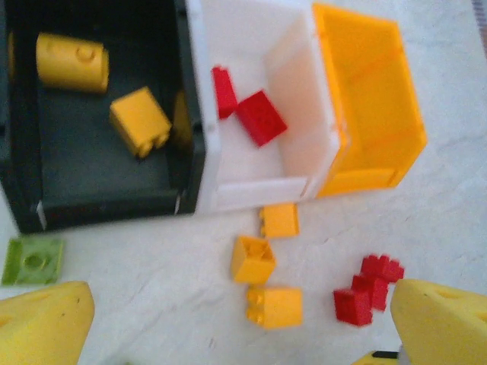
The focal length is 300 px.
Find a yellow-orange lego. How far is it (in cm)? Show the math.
Pixel: (138, 117)
Edges: (124, 96), (158, 148)
Size in the image = sqrt((158 - 124)**2 + (148 - 96)**2) = 62 px
True size ~ 5.0 cm
Distance from the camera = focal length * true size / size in the image = 300 * 5.0 / 62 = 24.2 cm
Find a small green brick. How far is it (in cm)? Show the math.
Pixel: (34, 258)
Edges: (30, 283), (35, 237)
Size in the image = sqrt((35 - 30)**2 + (283 - 237)**2) = 46 px
True size ~ 3.1 cm
Distance from the camera = focal length * true size / size in the image = 300 * 3.1 / 46 = 20.2 cm
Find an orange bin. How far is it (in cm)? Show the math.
Pixel: (381, 129)
Edges: (368, 16), (373, 188)
Size in the image = sqrt((373 - 368)**2 + (188 - 16)**2) = 172 px
True size ~ 17.9 cm
Distance from the camera = focal length * true size / size in the image = 300 * 17.9 / 172 = 31.2 cm
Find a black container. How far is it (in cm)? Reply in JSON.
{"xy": [70, 172], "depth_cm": 23.7}
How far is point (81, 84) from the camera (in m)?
0.239
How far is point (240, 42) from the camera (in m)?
0.305
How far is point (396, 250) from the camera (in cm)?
37.0
